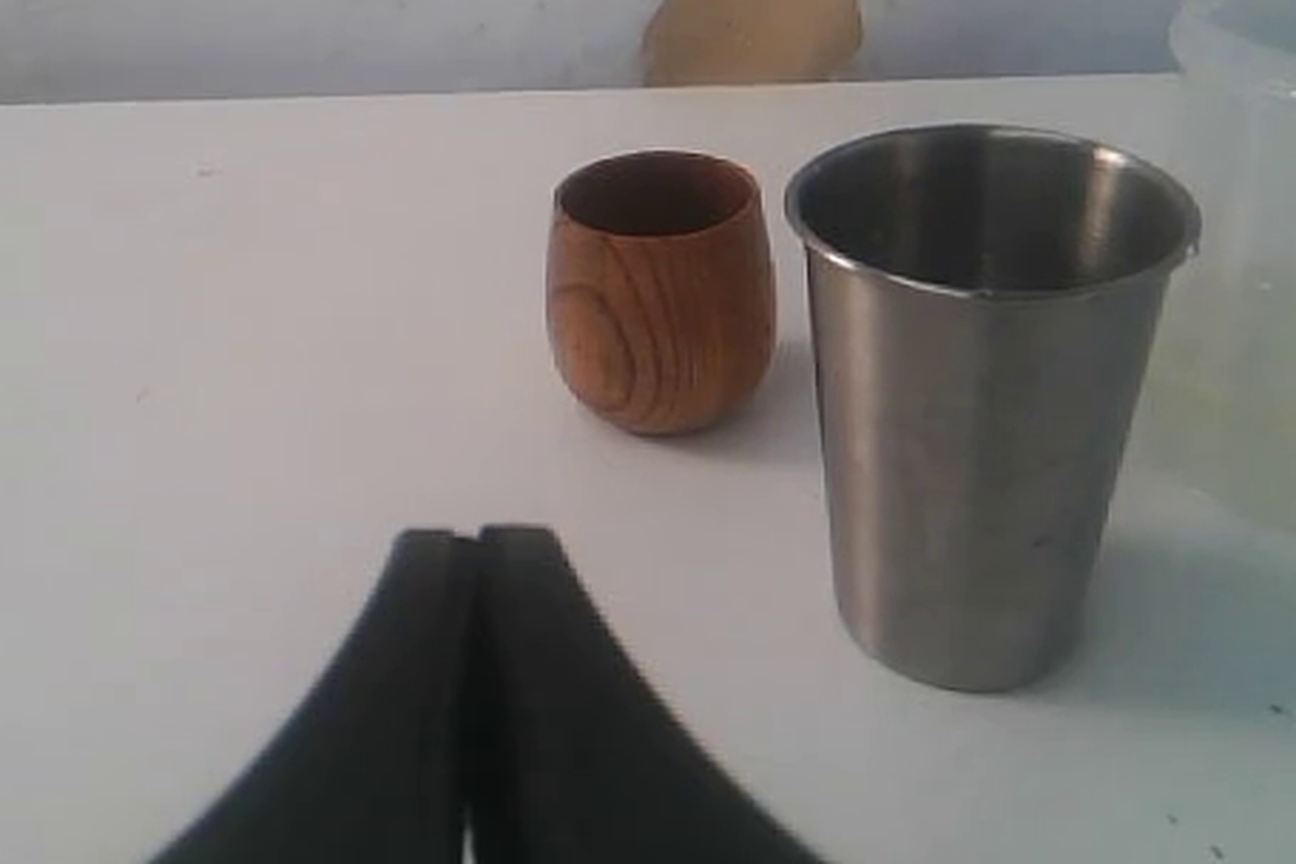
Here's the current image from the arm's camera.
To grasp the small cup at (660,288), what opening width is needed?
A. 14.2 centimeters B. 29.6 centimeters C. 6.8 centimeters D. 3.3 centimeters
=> C
